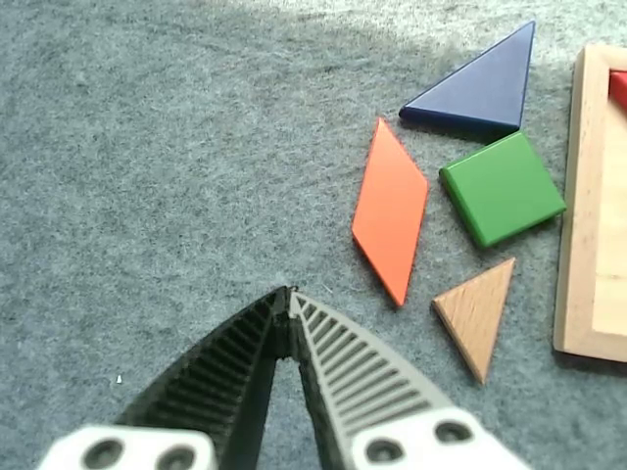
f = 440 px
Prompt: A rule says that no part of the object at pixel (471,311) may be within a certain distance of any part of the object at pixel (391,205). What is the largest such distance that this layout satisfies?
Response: Approximately 1.1 centimetres

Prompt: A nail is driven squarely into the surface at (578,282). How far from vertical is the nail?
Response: Approximately 3 degrees

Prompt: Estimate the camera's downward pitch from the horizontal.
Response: Approximately 80 degrees

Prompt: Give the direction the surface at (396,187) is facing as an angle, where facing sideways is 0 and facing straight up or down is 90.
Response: Approximately 89 degrees

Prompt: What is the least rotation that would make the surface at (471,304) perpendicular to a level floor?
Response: Approximately 89 degrees

